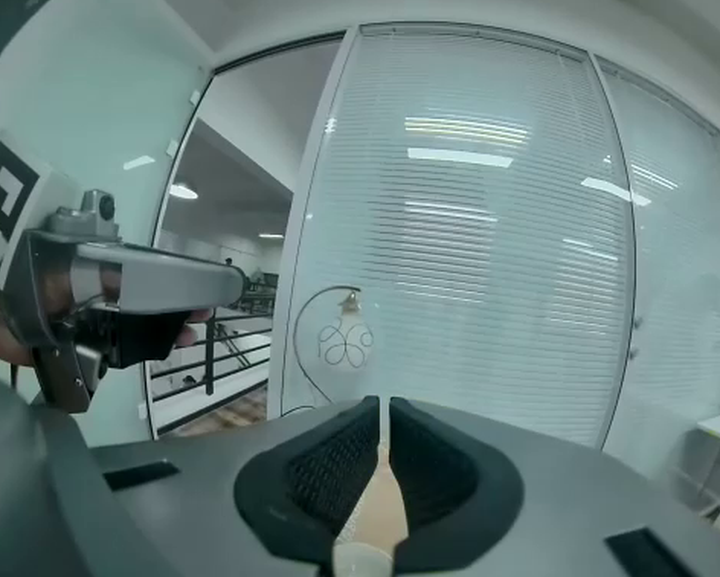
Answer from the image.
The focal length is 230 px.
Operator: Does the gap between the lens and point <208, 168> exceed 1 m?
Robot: yes
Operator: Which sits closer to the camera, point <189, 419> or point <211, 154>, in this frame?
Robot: point <189, 419>
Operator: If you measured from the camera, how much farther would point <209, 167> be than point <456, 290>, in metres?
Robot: 1.75 m
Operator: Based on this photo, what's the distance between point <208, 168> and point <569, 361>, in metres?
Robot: 3.48 m
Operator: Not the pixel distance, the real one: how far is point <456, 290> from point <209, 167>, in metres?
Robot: 3.06 m
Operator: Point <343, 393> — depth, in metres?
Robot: 0.62 m
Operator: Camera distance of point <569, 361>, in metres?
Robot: 0.48 m
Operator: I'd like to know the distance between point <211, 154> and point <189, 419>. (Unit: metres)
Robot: 2.53 m
